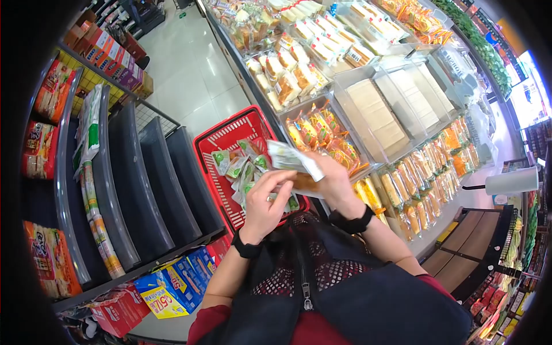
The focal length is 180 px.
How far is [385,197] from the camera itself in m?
0.565

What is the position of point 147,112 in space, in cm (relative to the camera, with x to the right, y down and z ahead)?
(-105.0, -49.2, 91.3)

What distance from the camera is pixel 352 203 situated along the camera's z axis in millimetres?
313

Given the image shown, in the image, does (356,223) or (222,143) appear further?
(222,143)

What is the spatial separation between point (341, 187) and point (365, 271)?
0.511 ft

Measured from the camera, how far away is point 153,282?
500 mm

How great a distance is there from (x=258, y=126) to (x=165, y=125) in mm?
987

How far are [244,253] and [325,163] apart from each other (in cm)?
21.9

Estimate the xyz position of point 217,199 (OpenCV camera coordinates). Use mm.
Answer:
(-290, 80, 660)

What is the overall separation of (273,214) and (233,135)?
1.990ft

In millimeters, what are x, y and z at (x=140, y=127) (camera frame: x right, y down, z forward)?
(-1142, -397, 941)

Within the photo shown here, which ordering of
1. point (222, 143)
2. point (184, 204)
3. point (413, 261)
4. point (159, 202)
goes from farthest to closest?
point (159, 202) → point (184, 204) → point (222, 143) → point (413, 261)

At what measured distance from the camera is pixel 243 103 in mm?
1476

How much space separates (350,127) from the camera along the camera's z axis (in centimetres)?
56.9

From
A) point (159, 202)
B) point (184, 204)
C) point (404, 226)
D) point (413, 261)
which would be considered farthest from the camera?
point (159, 202)

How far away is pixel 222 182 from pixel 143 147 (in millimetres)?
924

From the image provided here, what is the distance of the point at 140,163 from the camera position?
65.5 centimetres

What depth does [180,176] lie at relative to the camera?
1357 mm

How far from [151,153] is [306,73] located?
119.6 cm

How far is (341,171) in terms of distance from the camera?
1.033ft

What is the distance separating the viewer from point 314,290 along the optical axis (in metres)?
0.178

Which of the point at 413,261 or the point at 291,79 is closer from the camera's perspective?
the point at 413,261

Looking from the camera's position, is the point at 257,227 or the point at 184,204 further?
the point at 184,204
